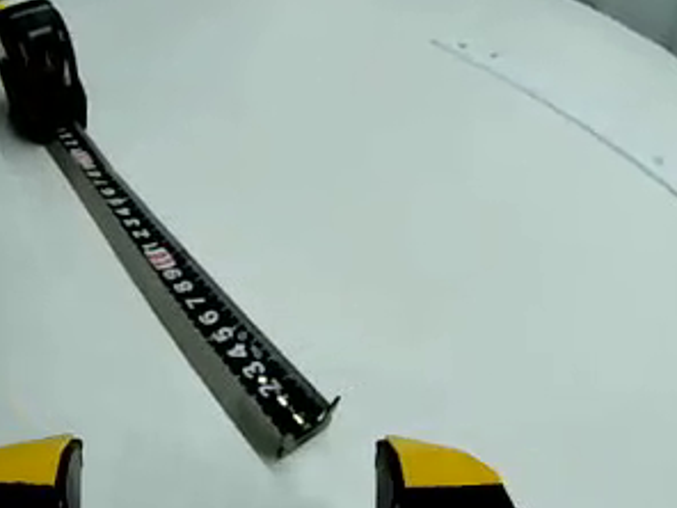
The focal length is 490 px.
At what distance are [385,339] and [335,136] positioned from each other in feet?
0.47

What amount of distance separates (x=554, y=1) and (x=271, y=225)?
66.4 centimetres

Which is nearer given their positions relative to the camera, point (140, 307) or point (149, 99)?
point (140, 307)

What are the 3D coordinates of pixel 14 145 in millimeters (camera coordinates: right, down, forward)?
(-205, -67, 254)

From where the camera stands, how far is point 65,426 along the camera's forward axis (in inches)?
6.05

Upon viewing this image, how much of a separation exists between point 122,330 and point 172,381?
1.31 inches

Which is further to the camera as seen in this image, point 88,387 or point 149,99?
point 149,99

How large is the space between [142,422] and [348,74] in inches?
11.49

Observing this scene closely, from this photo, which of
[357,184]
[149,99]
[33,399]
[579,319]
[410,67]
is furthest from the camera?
[410,67]

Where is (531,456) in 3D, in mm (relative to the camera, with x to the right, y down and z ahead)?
(83, 84, 179)

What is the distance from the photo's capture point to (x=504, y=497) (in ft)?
0.27

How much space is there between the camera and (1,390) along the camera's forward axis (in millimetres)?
155

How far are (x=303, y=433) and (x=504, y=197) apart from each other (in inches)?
7.47

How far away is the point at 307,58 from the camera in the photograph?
1.215ft

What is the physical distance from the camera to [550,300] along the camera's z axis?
0.23 metres

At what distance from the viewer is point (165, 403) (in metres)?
0.17

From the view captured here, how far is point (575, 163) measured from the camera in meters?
0.32

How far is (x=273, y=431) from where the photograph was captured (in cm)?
16.5

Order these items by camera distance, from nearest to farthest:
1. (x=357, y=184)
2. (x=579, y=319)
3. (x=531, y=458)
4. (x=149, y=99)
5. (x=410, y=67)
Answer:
(x=531, y=458)
(x=579, y=319)
(x=357, y=184)
(x=149, y=99)
(x=410, y=67)

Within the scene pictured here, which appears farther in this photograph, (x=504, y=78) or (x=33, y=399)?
(x=504, y=78)

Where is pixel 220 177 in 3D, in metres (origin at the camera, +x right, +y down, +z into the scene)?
(-0.064, -0.042, 0.257)

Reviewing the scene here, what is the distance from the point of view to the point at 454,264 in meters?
0.24

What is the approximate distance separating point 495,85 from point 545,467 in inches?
12.24
